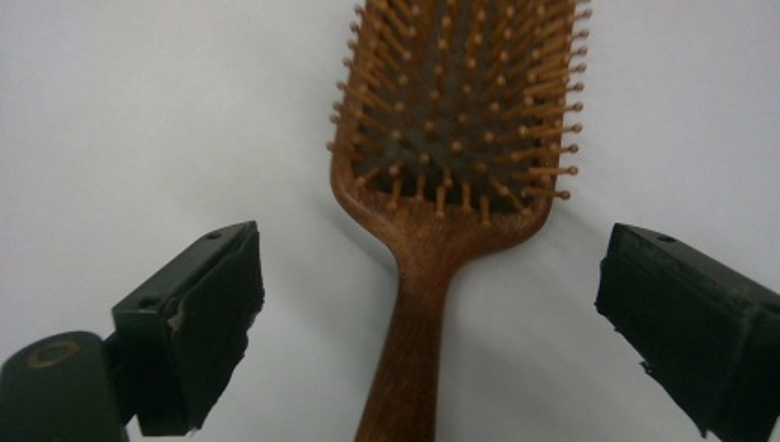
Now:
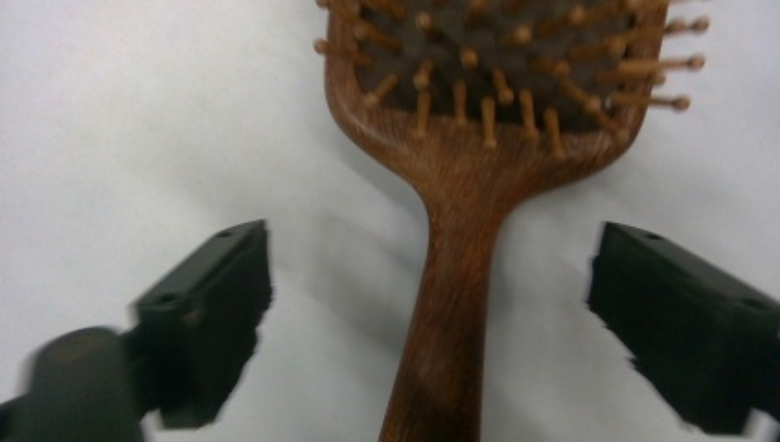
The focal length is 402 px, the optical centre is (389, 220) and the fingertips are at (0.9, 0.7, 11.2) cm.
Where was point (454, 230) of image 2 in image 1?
[416, 278]
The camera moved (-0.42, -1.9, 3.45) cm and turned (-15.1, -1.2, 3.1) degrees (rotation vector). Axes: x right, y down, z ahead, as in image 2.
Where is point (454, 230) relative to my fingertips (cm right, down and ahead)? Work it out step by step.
Same point in image 1: (416, 278)
Lens distortion: small
Without the rotation = (416, 278) rotated by (15.1, 1.2, -3.1) degrees = (425, 170)
Shift in y = 170 − 230 = -60 px
Pixels from centre = 170 − 220 = -50 px
Depth = (focal length × move down − pixels from centre × move ahead) / shift = (402 × (-1.9) − (-50) × 3.45) / (-60) = (-763.8 − (-172.5)) / (-60) = -591.3 / (-60) = 9.9 cm
Right of the camera = (x − centre x) × depth / focal length = (454 − 389) × 9.9 / 402 = 1.6 cm
Down from the camera = (y − centre y) × depth / focal length = (230 − 220) × 9.9 / 402 = 0.2 cm
Offset = (right, down, depth) − fingertips = (1.6, 0.2, 9.9) − (0.9, 0.7, 11.2) = (0.7, -0.5, -1.3) cm
Is that point where the fingertips would close? yes
